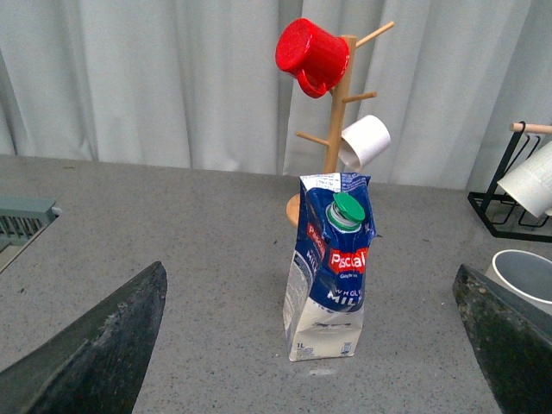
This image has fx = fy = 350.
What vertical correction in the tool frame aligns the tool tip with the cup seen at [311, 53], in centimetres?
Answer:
up 2.6cm
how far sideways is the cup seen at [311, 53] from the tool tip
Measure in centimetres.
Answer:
right 3.3cm
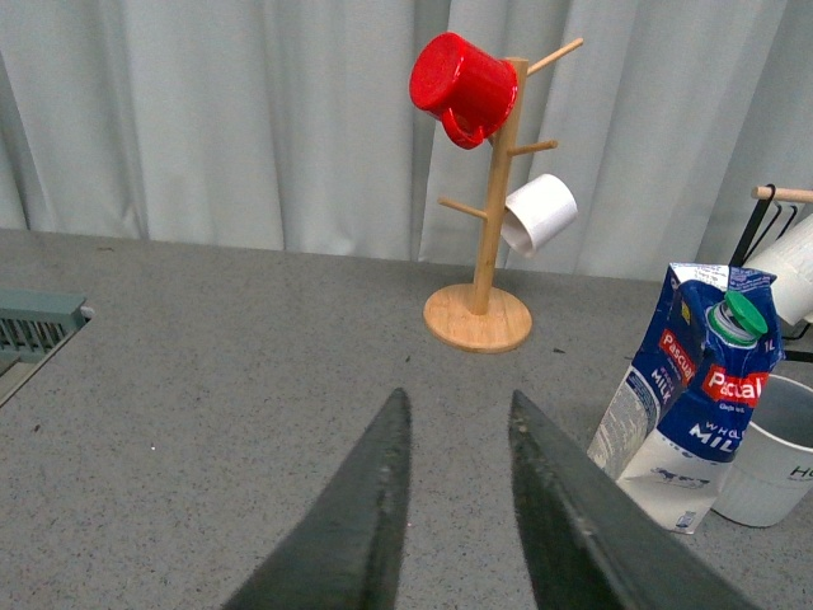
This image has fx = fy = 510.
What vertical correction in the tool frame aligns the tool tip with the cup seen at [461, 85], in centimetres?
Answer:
up 2.1cm
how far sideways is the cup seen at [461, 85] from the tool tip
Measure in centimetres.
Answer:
right 3.6cm
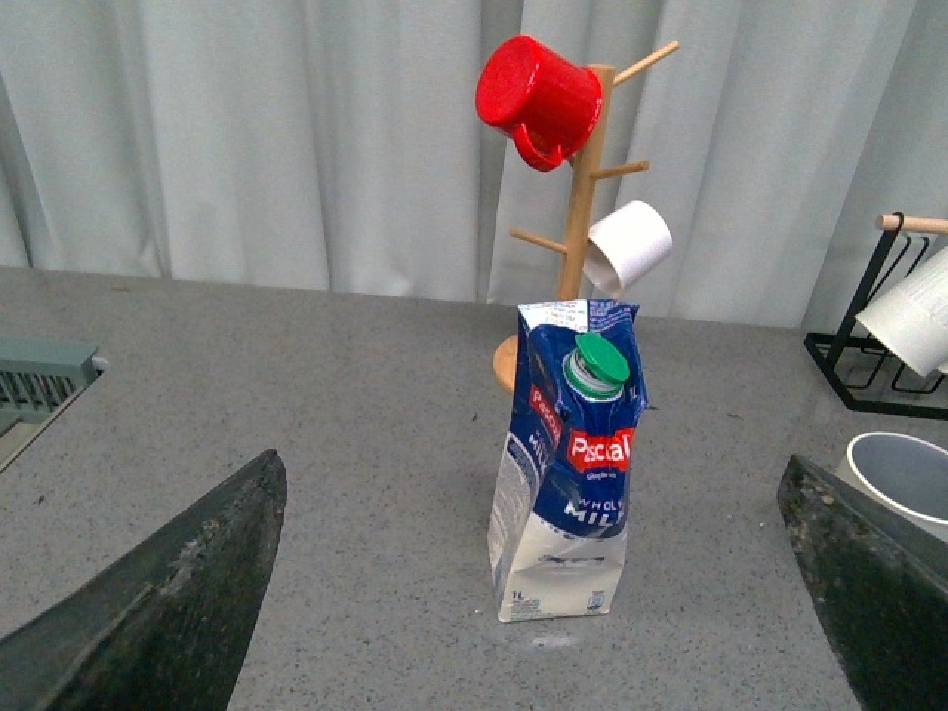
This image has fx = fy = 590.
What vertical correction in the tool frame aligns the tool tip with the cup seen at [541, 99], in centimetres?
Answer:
up 2.1cm
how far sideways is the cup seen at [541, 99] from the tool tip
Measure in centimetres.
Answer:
right 3.8cm
